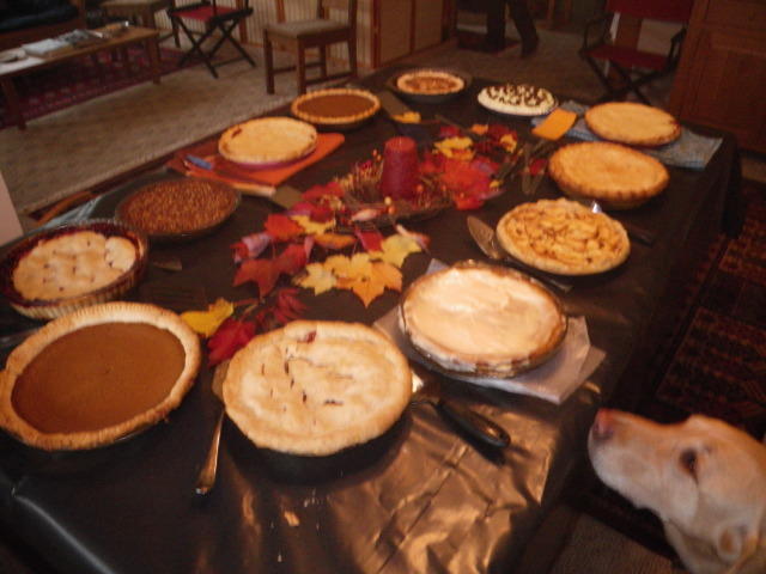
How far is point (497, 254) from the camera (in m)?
1.17
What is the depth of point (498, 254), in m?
1.17
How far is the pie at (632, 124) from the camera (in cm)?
169.6
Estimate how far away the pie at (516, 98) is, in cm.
185.9
